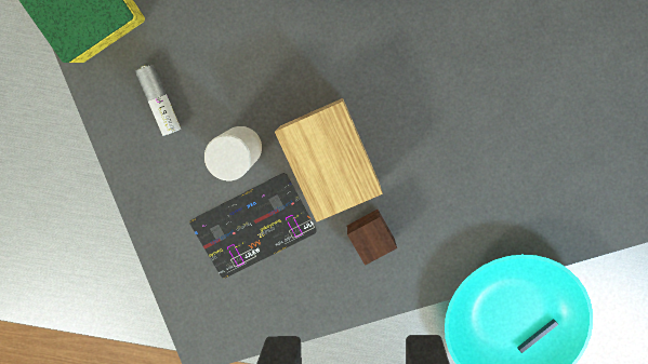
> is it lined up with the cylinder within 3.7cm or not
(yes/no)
No.
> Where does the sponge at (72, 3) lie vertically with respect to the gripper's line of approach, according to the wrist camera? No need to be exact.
12cm up.
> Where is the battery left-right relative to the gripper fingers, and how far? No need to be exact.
14cm to the left.
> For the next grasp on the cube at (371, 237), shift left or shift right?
Right.
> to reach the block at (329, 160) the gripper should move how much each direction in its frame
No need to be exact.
2cm to the left, 1cm up, 29cm forward.
